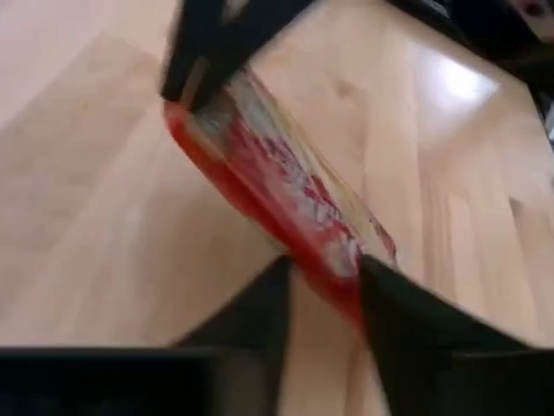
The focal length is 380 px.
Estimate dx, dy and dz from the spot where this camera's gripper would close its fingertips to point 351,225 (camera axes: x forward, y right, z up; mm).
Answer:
(1, 8, 15)

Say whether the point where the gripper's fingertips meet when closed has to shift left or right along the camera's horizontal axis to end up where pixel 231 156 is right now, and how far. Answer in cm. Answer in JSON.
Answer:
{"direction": "left", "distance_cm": 2.4}

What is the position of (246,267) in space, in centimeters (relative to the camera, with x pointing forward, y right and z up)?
(18.1, -1.5, -2.9)

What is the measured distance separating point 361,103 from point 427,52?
17.4cm

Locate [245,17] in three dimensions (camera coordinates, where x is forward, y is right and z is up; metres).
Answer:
(0.077, -0.006, 0.039)

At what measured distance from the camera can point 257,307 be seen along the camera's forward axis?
0.07 meters

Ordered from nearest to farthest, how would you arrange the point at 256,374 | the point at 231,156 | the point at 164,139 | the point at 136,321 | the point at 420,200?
the point at 256,374
the point at 231,156
the point at 136,321
the point at 164,139
the point at 420,200

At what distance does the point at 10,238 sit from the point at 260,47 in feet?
0.43

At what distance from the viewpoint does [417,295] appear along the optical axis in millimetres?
77

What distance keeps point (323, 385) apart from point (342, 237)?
3.57 inches

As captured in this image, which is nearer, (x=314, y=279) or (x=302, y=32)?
(x=314, y=279)

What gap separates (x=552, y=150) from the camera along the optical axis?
1.311 ft

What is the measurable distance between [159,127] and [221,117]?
0.14 meters

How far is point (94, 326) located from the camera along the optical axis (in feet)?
0.47

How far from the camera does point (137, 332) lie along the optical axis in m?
0.15

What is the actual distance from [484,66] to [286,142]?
46.9cm

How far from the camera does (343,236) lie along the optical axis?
0.10m

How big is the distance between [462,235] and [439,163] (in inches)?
2.63

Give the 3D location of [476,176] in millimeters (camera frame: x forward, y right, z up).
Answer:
(308, 167, 27)

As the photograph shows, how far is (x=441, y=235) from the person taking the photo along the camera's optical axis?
24.9 cm

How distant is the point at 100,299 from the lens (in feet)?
0.49

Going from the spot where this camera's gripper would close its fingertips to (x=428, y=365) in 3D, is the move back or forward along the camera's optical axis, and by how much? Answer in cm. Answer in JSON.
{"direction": "back", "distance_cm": 4.9}

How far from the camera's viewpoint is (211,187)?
0.20 m

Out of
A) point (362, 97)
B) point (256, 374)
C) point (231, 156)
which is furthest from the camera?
point (362, 97)

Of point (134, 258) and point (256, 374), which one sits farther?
point (134, 258)

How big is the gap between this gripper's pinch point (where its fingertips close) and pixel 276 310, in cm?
3.8

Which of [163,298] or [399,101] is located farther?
[399,101]
